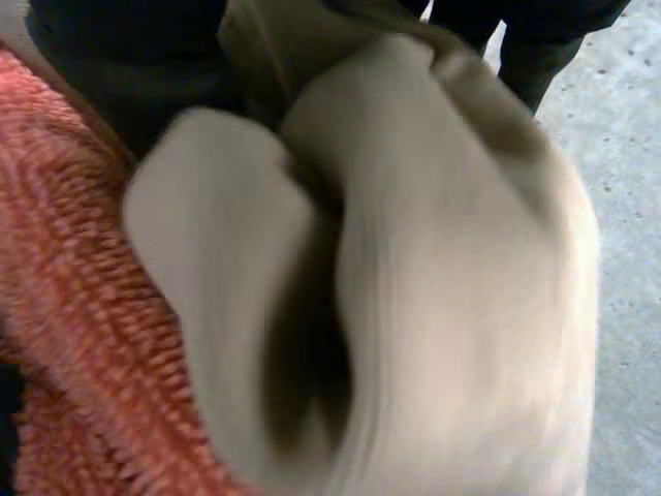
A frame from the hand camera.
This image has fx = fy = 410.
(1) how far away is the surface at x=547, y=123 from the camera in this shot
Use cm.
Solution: 50.4
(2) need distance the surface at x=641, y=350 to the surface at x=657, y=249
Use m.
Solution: 0.127
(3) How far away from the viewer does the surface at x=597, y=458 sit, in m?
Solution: 0.506
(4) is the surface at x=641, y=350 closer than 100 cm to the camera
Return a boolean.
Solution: True
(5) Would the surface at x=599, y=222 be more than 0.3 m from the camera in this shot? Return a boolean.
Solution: True
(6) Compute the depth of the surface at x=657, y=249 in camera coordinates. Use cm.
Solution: 49.6
